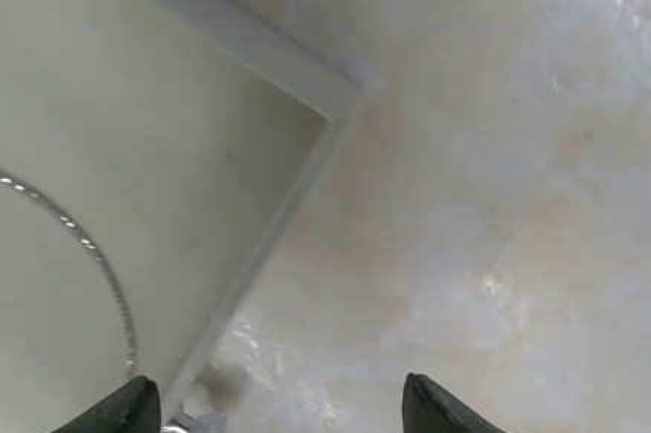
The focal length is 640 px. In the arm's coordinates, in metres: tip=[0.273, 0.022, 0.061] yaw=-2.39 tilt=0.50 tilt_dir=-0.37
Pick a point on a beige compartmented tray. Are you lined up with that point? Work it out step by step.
Beige compartmented tray: at (37, 58)
Going straight down, the gripper lands at: (321, 304)
Error right in the picture: about -0.080 m
Error up in the picture: about 0.068 m
Picture right, in the arm's axes = (cos(yaw), sin(yaw)) = (cos(-2.39), sin(-2.39)) = (-0.731, -0.683)
Picture up, in the arm's axes = (-sin(yaw), cos(yaw)) = (0.683, -0.731)
Move = error right * picture right + error up * picture up = -0.080 * (-0.731, -0.683) + 0.068 * (0.683, -0.731) = (0.105, 0.005) m
Target = tip + move = (0.273, 0.022) + (0.105, 0.005) = (0.378, 0.027) m
Length of the move = sqrt(0.105^2 + 0.005^2) = 0.105 m
Lined up (within 0.02 m)? 0.105 >= 0.02, so no
